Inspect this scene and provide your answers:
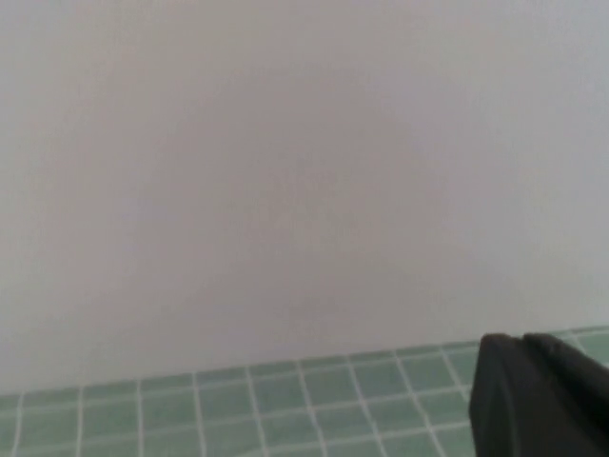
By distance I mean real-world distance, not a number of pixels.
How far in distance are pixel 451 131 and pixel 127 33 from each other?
0.270 metres

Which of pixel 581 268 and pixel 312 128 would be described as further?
pixel 581 268

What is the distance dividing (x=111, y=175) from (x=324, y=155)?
174 mm

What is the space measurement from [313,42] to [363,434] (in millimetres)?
349

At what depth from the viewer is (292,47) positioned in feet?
1.413

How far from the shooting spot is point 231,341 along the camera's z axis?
1.956 ft

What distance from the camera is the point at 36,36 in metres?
0.408

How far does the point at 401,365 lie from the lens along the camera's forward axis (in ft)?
2.030

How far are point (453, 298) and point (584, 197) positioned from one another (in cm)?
16.0

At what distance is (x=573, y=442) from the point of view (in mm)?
75

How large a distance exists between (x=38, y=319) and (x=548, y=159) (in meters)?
0.494

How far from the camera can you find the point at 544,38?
1.488 ft

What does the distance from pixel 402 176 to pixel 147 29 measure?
245 mm

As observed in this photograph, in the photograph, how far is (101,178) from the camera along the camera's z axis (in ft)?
1.527

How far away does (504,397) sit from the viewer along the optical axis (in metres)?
0.093

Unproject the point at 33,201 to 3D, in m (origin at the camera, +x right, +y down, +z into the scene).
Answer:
(-0.215, -0.028, 0.472)

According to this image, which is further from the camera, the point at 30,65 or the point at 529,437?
the point at 30,65

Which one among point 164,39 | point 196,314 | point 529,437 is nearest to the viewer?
point 529,437

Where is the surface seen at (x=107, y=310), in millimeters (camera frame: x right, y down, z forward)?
(-182, 71, 552)

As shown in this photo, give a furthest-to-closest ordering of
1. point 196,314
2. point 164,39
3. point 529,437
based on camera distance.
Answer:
point 196,314 > point 164,39 > point 529,437

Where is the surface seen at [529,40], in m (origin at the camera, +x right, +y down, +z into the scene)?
(0.180, -0.152, 0.453)

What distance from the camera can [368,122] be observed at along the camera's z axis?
473mm

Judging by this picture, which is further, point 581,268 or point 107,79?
point 581,268
